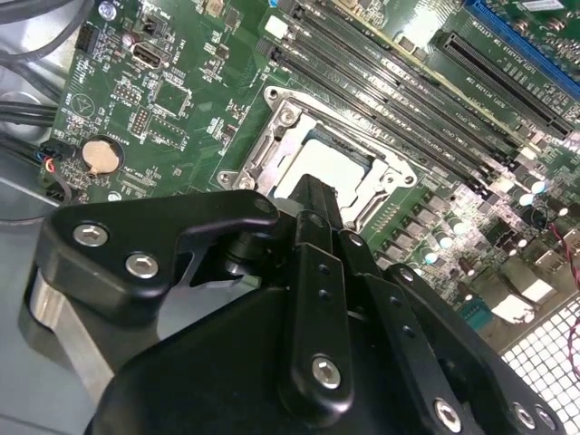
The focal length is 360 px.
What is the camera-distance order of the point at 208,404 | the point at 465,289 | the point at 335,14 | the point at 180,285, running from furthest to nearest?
the point at 465,289 > the point at 335,14 > the point at 180,285 > the point at 208,404

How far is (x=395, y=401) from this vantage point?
0.070 meters

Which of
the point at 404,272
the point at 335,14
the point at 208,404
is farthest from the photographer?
the point at 335,14

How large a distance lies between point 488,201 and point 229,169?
0.150 metres

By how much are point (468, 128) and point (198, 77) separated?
150 millimetres

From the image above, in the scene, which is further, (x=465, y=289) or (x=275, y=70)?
(x=465, y=289)

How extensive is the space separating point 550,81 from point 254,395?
22.0cm

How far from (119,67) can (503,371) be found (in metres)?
0.207

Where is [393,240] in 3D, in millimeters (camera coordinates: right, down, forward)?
(68, 16, 232)

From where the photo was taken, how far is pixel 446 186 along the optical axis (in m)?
0.219

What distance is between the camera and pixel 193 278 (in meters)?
0.103

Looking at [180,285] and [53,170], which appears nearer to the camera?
[180,285]

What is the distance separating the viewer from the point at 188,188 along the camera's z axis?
21.9cm

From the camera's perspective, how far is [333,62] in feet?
0.597

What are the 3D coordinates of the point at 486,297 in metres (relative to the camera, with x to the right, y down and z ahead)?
(0.132, 0.055, 0.238)

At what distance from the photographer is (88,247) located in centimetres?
6.8

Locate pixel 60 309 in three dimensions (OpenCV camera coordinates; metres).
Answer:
(-0.045, 0.018, 0.069)

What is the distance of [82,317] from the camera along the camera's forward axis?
0.215ft

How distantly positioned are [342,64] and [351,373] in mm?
158

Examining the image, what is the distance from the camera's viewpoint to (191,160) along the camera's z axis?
0.210 m

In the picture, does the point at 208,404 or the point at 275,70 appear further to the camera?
the point at 275,70

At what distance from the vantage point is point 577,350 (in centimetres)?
20.1

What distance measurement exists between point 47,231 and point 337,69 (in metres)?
0.157
